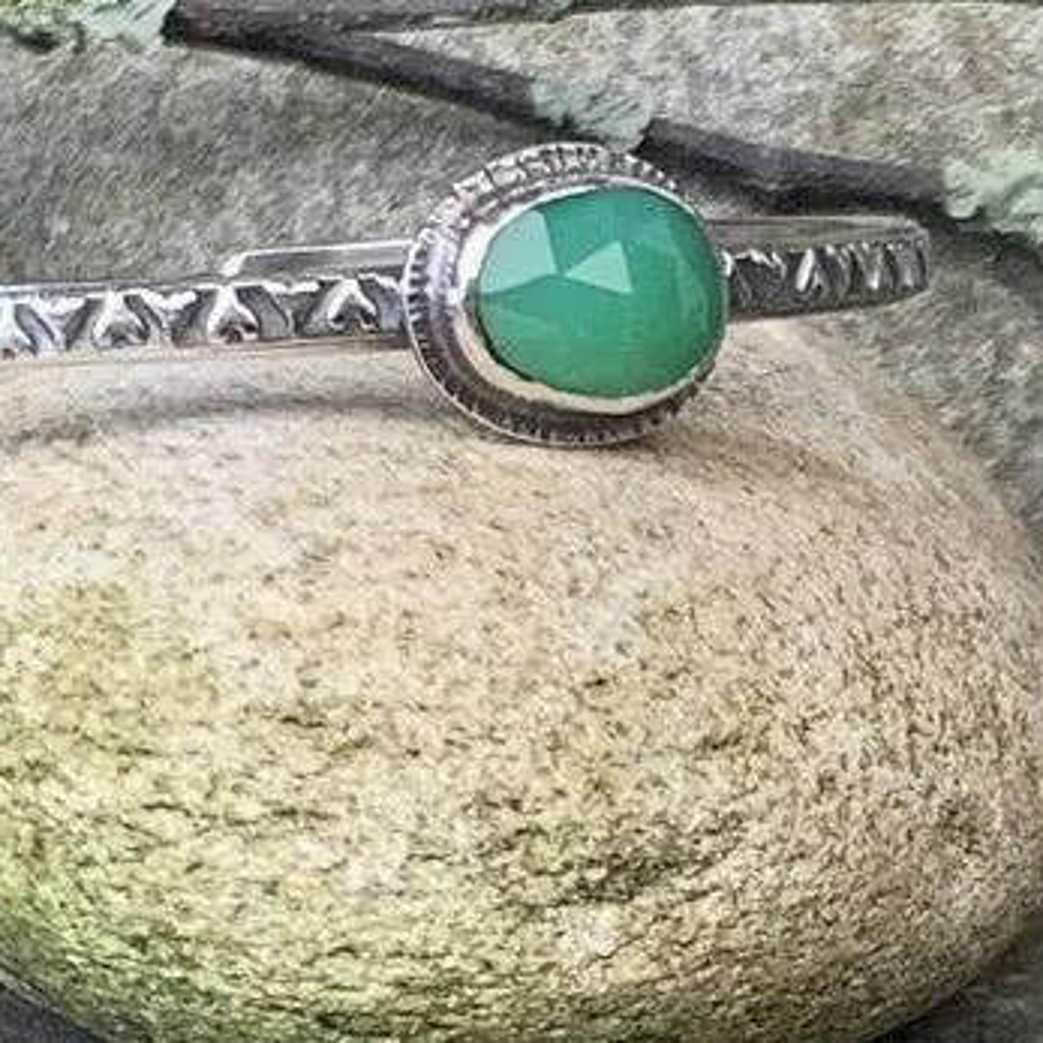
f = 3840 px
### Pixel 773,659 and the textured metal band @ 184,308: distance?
3.1 cm

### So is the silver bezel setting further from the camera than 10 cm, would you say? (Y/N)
Y

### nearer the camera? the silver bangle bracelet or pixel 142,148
the silver bangle bracelet

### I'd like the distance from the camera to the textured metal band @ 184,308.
17.4 cm

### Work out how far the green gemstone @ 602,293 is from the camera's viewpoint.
17.7 cm

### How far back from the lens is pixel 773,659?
17.0 cm

